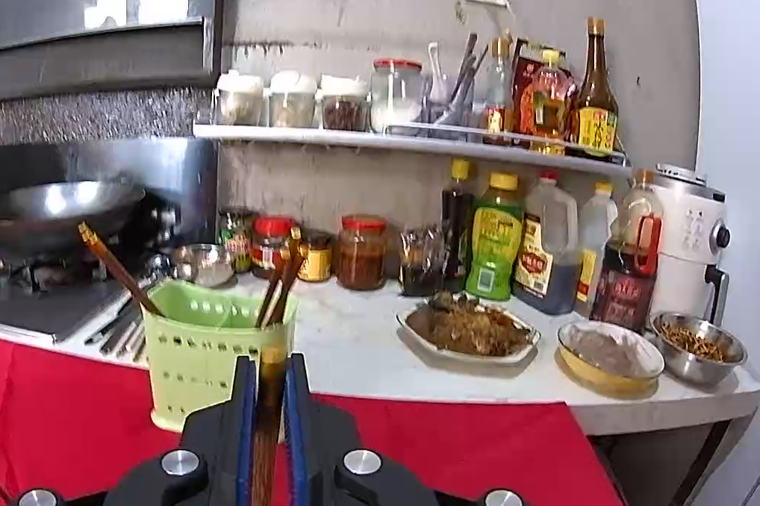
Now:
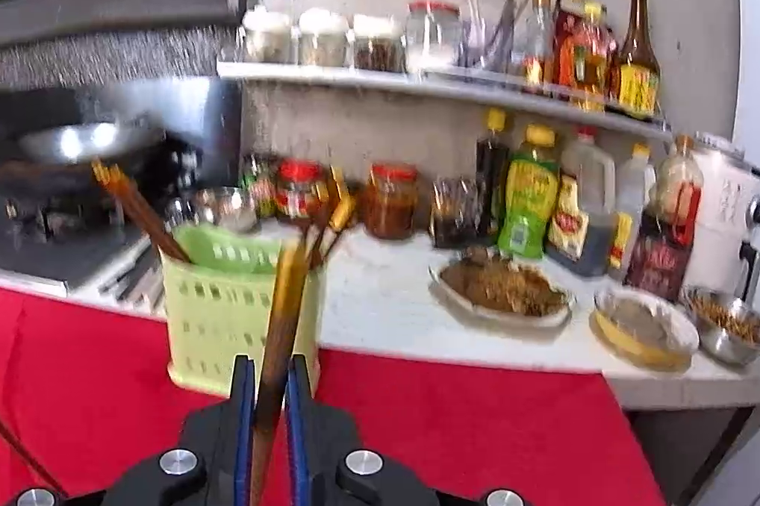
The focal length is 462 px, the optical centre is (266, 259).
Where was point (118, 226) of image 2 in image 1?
[101, 281]
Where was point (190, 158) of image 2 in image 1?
[169, 215]
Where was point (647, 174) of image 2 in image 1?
[609, 209]
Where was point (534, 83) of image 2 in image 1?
[495, 132]
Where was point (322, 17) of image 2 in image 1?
[291, 78]
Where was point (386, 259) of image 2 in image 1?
[356, 308]
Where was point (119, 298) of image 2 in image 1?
[103, 349]
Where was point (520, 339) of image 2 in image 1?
[485, 376]
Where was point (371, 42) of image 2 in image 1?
[338, 100]
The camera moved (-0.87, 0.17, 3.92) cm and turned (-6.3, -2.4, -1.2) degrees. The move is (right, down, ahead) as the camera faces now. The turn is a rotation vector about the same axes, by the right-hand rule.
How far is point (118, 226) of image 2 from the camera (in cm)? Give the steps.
In image 1: (101, 281)
Lens distortion: too large to triangulate
Depth ≈ 79.5 cm
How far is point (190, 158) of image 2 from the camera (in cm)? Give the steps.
In image 1: (169, 215)
Lens distortion: small
Corrected for the turn = (169, 215) rotated by (6.3, 2.4, 1.2) degrees = (189, 162)
Shift in y = 162 - 158 = 4 px, too small to triangulate
Depth ≈ 92.4 cm
